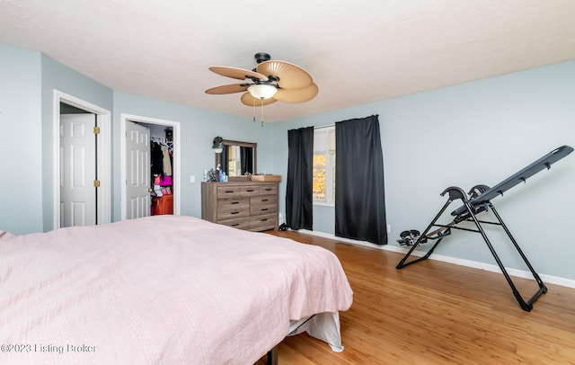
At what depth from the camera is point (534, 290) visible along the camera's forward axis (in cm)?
240

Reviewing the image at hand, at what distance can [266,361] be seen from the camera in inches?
58.4

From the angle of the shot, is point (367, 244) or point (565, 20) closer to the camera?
point (565, 20)

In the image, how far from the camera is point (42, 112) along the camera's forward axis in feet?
7.55

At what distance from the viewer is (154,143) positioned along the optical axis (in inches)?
193

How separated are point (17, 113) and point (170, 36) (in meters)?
1.62

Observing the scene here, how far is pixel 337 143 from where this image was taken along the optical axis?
167 inches

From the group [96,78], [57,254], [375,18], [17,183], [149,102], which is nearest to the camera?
[57,254]

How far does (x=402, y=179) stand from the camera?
3.61 metres

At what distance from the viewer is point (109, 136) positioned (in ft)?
10.7

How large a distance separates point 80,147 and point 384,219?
445 centimetres

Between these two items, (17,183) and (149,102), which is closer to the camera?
(17,183)

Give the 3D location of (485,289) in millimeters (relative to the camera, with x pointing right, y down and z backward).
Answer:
(2030, 1091, -2443)

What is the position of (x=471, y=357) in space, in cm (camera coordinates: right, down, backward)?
(117, 111, -152)

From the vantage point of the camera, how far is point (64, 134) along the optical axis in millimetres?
3170

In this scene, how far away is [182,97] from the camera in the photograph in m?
3.61

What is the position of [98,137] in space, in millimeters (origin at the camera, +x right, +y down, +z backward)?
(-2565, -615, -3234)

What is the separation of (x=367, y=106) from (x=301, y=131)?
4.44 feet

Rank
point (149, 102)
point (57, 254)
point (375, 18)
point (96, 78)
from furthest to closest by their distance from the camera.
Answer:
1. point (149, 102)
2. point (96, 78)
3. point (375, 18)
4. point (57, 254)

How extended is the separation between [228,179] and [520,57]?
4.31 m

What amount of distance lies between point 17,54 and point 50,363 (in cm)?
296

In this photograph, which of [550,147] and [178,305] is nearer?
[178,305]

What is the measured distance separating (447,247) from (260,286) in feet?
10.3
